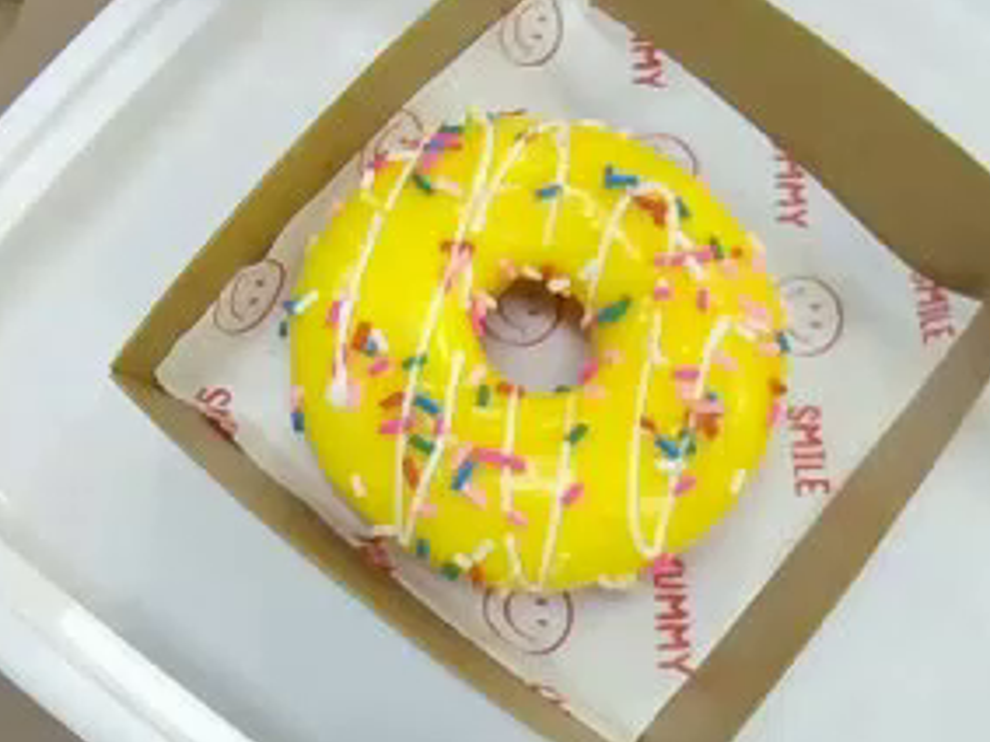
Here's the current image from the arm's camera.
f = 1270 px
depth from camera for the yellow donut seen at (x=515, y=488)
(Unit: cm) 21.8cm
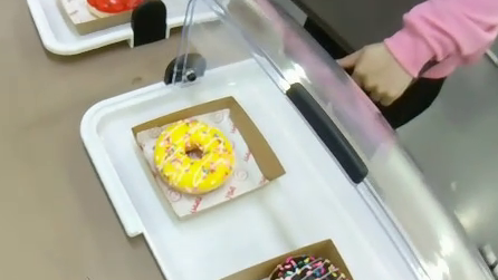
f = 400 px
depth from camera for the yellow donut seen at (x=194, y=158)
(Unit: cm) 49.0cm
